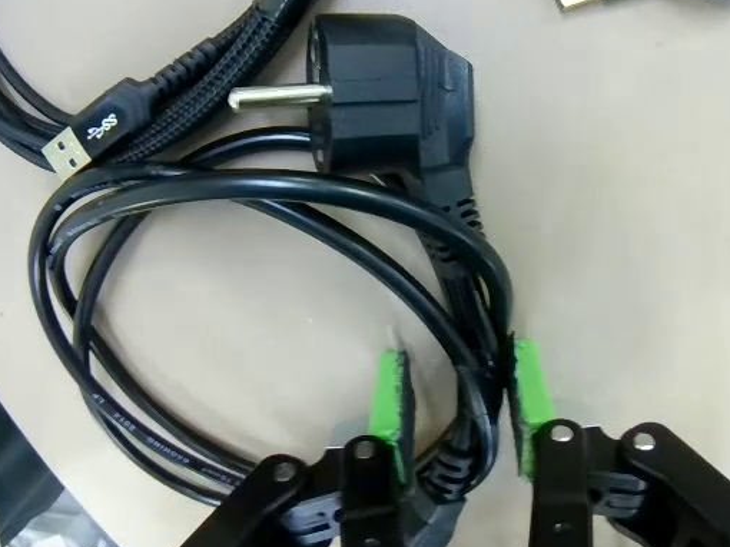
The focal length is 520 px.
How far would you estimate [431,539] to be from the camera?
15.5cm

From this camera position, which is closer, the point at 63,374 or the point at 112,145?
the point at 112,145

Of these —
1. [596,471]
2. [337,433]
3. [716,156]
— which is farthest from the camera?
[337,433]

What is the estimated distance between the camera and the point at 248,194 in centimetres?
11.4

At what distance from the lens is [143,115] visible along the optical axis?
0.124m

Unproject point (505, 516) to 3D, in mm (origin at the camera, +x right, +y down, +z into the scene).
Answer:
(57, 100, 191)

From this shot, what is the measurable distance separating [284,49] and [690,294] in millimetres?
141

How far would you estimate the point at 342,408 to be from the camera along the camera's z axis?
17.7cm

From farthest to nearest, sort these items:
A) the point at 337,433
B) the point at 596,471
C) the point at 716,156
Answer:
1. the point at 337,433
2. the point at 716,156
3. the point at 596,471

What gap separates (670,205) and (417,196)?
7.7 cm

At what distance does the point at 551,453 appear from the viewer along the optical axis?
0.319ft

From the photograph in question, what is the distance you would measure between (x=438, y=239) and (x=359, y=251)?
23 millimetres

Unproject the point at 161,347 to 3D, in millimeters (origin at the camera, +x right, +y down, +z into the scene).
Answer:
(-74, 27, 178)

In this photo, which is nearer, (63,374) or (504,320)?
(504,320)

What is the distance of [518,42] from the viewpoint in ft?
0.395

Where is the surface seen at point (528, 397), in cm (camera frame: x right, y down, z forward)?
(4.0, 3.1, 12.1)

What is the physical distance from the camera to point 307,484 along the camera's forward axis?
0.100m

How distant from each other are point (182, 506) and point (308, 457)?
8.0cm

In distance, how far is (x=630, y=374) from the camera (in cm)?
15.6

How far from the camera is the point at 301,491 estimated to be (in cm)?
9.8

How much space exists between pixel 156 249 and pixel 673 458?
0.511 feet

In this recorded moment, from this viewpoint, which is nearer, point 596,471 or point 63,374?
point 596,471

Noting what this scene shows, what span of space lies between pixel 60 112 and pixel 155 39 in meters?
0.043
